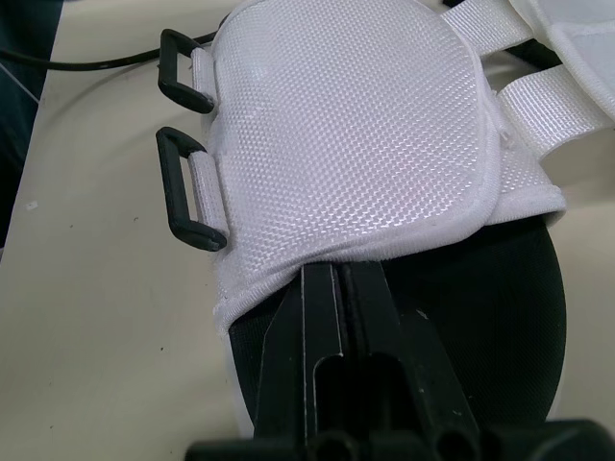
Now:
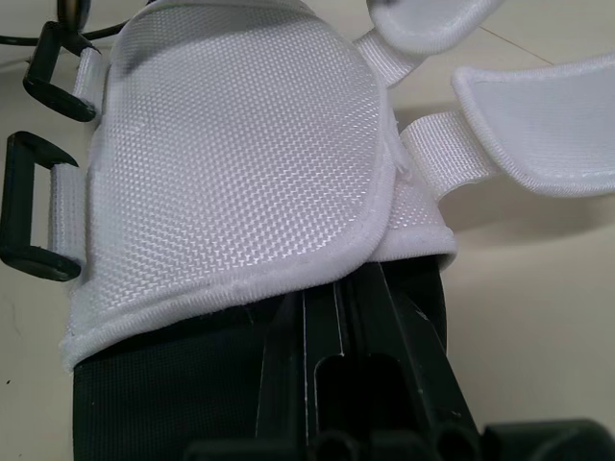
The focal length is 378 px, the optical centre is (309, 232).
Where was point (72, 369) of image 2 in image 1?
[228, 329]
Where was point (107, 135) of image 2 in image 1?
[227, 123]
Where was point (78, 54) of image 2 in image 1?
[189, 54]
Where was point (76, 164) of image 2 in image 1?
[205, 151]
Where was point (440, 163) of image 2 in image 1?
[539, 125]
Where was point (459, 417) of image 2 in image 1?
on the gripper
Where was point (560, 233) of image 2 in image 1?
out of view
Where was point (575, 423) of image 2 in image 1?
on the gripper
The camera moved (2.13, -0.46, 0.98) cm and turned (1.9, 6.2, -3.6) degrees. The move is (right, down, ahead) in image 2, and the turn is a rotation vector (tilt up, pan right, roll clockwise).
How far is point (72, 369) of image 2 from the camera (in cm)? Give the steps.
Same point in image 1: (228, 329)
Lens distortion: small
Corrected for the turn = (228, 329) rotated by (-1.9, -6.2, 3.6) degrees = (176, 339)
Parallax in x = 176 - 72 = 104 px
Pixels from centre = 176 - 309 = -133 px
Depth = (focal length * move right - pixels from centre * move ahead) / parallax = (378 * 2.13 - (-133) * 0.98) / 104 = (805.14 - (-130.34)) / 104 = 935.48 / 104 = 9.0 cm
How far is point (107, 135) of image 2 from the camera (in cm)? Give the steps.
Same point in image 1: (227, 123)
Lens distortion: small
Corrected for the turn = (227, 123) rotated by (-1.9, -6.2, 3.6) degrees = (191, 127)
Parallax in x = 191 - 107 = 84 px
Pixels from centre = 191 - 309 = -118 px
Depth = (focal length * move right - pixels from centre * move ahead) / parallax = (378 * 2.13 - (-118) * 0.98) / 84 = (805.14 - (-115.64)) / 84 = 920.78 / 84 = 11.0 cm
